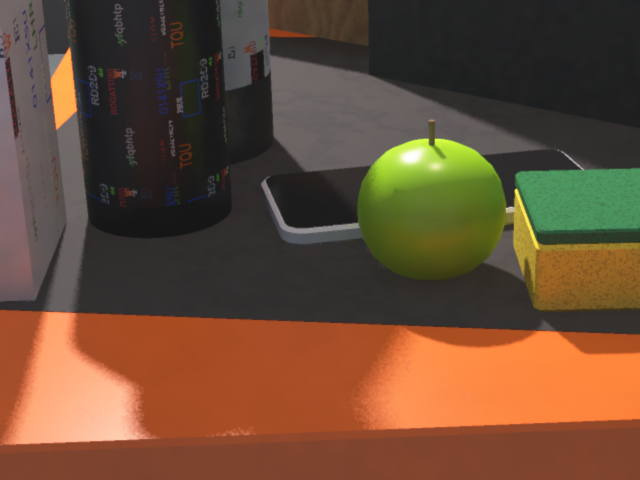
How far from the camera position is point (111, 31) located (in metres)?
0.547

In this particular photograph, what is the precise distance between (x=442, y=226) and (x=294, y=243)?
9.1 centimetres

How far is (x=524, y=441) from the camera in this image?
428 millimetres

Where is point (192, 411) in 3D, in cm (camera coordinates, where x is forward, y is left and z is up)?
(44.1, 4.4, -5.9)

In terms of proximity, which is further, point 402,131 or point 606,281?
point 402,131

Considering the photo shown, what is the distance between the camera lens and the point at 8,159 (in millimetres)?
500

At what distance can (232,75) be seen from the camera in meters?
0.654

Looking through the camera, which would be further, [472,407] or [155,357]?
[155,357]

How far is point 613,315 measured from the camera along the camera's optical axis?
498mm

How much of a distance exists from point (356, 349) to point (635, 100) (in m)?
0.298

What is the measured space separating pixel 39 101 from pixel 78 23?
3.8cm

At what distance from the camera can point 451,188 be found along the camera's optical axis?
1.642 feet

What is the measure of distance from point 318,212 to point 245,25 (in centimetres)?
12.3

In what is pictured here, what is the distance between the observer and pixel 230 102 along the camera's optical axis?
2.161 ft

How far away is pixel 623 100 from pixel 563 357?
10.94 inches

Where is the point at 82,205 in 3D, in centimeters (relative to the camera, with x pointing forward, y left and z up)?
(62.3, 11.5, 1.7)

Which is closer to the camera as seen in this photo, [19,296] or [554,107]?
[19,296]

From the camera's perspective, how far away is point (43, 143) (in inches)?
21.83

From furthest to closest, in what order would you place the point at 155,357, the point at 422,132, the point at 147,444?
the point at 422,132
the point at 155,357
the point at 147,444

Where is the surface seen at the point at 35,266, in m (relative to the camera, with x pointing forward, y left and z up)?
(0.527, 0.116, -0.011)

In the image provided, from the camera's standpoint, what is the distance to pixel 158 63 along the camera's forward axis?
21.74 inches

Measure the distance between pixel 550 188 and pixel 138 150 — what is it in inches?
7.05

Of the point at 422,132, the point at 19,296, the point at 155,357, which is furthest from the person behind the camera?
the point at 422,132
